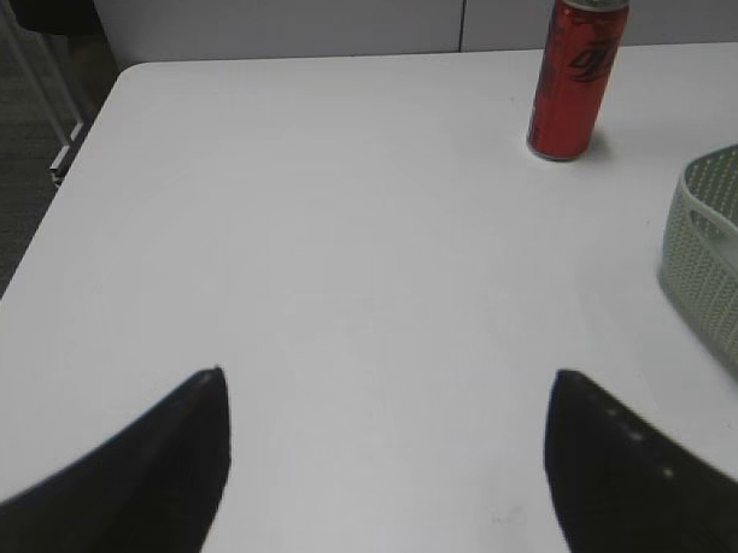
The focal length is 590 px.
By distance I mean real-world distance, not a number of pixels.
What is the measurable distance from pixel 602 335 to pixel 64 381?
0.373 meters

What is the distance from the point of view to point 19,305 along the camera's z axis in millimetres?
457

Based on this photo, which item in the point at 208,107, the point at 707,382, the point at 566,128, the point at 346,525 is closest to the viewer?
the point at 346,525

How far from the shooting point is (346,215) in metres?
0.511

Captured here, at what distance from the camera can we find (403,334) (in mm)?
427

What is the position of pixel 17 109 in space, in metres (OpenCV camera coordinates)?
(-1.124, -0.537, 1.909)

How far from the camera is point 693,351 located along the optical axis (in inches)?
16.06

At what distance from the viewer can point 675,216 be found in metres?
0.397

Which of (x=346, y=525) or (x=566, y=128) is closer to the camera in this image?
(x=346, y=525)

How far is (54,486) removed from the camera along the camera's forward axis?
7.9 centimetres

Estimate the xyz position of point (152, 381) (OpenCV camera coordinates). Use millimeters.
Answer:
(-147, 71, 408)

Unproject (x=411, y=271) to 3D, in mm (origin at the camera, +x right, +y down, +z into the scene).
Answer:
(34, -4, 466)

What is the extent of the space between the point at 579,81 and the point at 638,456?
1.496ft

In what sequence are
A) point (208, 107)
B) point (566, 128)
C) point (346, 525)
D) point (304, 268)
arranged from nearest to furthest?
point (346, 525) < point (304, 268) < point (566, 128) < point (208, 107)

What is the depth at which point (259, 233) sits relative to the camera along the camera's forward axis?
0.500 metres

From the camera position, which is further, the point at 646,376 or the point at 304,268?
the point at 304,268

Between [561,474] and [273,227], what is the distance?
418 mm

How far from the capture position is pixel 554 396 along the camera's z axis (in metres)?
0.112

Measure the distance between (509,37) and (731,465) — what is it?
0.506 meters

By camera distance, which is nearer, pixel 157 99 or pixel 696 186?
pixel 696 186

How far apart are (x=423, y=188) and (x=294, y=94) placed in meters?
0.207

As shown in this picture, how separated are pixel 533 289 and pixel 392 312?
109 mm

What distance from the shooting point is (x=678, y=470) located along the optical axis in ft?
0.268
